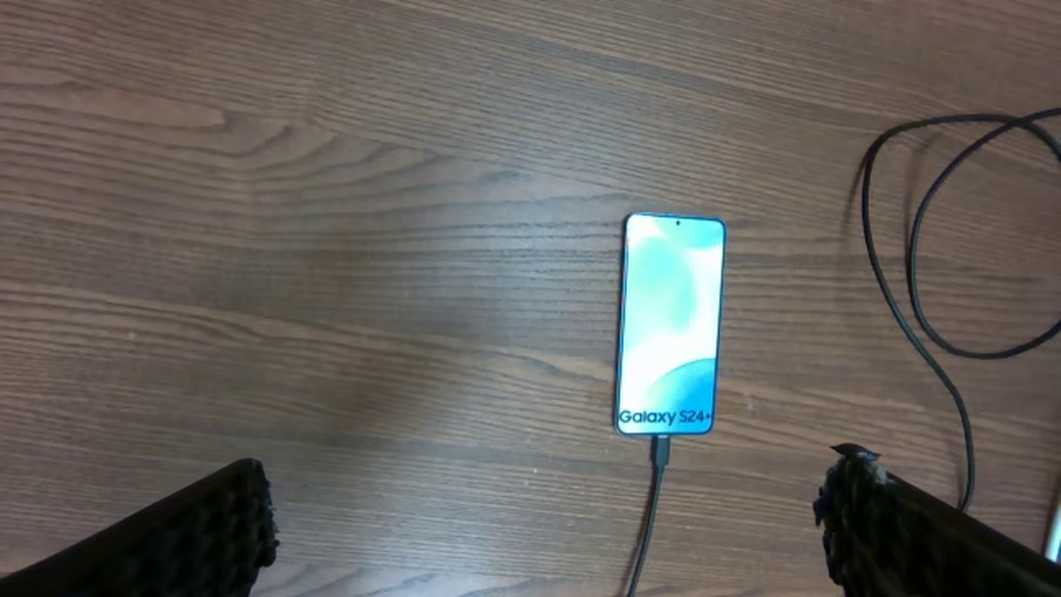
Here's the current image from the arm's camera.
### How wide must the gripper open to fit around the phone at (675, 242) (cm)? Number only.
7.3

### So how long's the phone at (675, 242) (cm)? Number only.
15.6

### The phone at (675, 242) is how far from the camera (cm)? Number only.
38.0

